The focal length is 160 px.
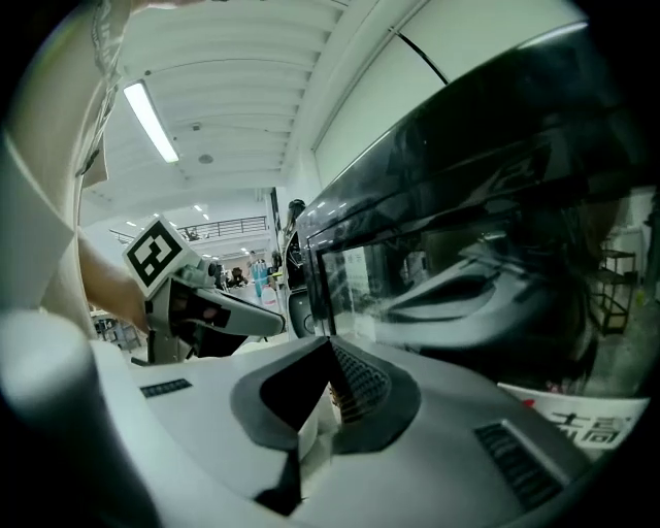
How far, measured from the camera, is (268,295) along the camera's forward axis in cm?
243.1

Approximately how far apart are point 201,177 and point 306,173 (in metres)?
2.117

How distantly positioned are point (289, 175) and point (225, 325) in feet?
9.769

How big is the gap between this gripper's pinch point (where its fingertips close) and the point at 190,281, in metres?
0.141

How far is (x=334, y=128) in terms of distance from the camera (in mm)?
1446

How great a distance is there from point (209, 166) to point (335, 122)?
2.188 metres

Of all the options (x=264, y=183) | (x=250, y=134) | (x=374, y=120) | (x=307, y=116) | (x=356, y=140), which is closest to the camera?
(x=374, y=120)

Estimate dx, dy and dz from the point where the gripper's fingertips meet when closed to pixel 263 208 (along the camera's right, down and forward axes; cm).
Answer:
(-260.4, -203.2, 554.0)

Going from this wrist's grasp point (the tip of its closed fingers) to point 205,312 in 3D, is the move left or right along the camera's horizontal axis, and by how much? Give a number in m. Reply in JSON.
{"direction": "left", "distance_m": 0.121}

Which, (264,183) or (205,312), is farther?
(264,183)

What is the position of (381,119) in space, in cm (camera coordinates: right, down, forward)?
(37.8, -104.7, 89.4)

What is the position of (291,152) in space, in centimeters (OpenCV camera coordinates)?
(-62.4, -172.0, 216.4)

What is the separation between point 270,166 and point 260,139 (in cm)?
75.7

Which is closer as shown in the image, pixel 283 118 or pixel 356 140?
pixel 356 140

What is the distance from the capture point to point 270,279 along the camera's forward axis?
3889 mm

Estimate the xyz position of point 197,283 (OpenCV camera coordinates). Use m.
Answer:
(-0.142, 0.025, 0.135)

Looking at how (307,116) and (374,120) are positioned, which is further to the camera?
(307,116)

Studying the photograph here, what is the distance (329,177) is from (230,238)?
5056 millimetres

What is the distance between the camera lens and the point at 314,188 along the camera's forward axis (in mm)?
1947

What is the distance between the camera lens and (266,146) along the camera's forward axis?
207.5cm

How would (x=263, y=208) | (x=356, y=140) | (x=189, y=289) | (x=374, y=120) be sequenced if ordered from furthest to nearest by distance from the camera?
(x=263, y=208) > (x=356, y=140) > (x=374, y=120) > (x=189, y=289)

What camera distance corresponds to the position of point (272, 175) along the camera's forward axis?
2.805 metres

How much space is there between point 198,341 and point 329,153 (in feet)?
6.689

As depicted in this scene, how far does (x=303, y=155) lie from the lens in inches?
77.08

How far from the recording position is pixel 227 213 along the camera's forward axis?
5.146 meters

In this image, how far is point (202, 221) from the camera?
4.759 metres
